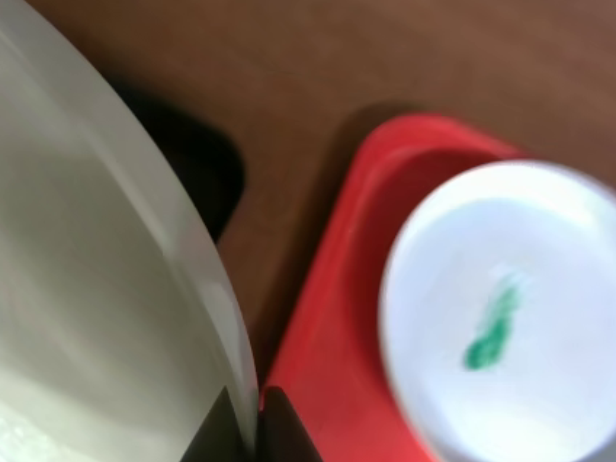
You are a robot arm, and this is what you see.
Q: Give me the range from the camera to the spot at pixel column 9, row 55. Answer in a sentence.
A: Seen from the camera, the spot at pixel column 9, row 55 lies at a depth of 7.8 cm.
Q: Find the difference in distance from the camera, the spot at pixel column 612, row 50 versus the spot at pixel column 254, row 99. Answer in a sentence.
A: The additional distance from the camera to the spot at pixel column 612, row 50, beyond the spot at pixel column 254, row 99, is 9.3 cm.
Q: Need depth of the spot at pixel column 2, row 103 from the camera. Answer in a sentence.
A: The depth at the spot at pixel column 2, row 103 is 8.3 cm.
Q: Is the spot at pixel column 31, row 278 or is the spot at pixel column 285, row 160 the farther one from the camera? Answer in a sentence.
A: Of the spot at pixel column 31, row 278 and the spot at pixel column 285, row 160, the more distant from the viewpoint is the spot at pixel column 285, row 160.
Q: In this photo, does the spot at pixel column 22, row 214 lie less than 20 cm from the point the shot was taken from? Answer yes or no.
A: Yes.
